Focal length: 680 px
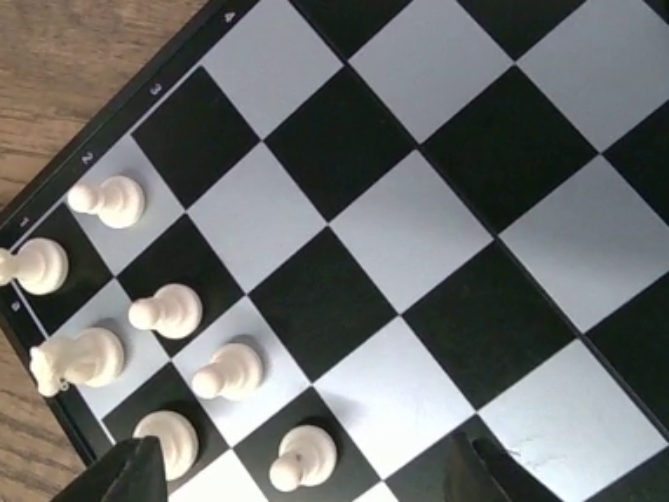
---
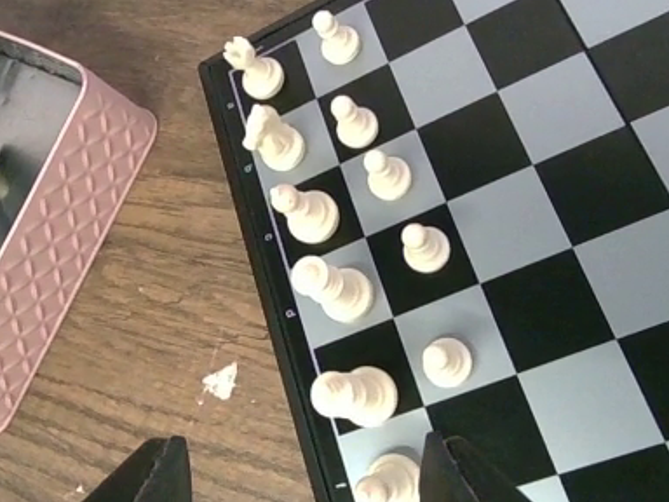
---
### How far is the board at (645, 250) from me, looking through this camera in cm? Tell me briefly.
About 22 cm from the camera.

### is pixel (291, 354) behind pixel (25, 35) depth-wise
no

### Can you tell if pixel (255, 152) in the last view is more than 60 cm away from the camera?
no

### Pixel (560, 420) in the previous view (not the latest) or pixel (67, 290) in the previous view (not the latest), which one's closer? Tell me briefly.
Pixel (560, 420) in the previous view (not the latest) is closer.

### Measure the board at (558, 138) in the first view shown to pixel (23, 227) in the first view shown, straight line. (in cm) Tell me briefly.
roughly 17 cm

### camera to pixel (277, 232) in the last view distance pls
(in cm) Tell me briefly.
Maybe 26 cm.

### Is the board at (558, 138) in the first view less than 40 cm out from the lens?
yes

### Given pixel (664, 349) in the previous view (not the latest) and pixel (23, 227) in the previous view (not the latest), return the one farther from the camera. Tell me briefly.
Pixel (23, 227) in the previous view (not the latest), I'd say.

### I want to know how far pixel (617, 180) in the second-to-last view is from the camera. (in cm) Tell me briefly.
I'd estimate 17 cm.

